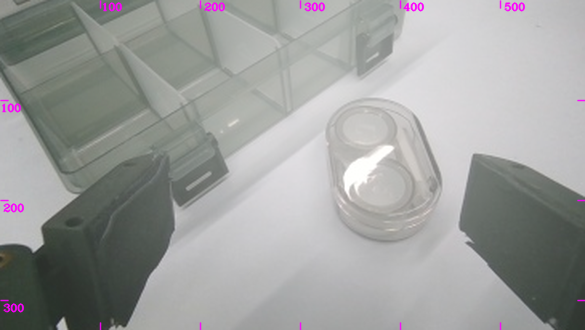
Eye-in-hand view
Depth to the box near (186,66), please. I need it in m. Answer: Around 0.196m
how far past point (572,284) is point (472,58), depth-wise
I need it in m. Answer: Around 0.134m
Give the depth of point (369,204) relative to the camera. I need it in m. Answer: Around 0.125m
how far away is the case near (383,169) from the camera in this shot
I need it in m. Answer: Around 0.134m
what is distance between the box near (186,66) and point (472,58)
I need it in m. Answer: Around 0.162m
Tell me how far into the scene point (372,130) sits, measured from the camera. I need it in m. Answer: Around 0.146m
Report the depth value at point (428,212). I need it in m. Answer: Around 0.124m
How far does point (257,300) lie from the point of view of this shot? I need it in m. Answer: Around 0.122m
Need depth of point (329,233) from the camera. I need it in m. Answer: Around 0.136m
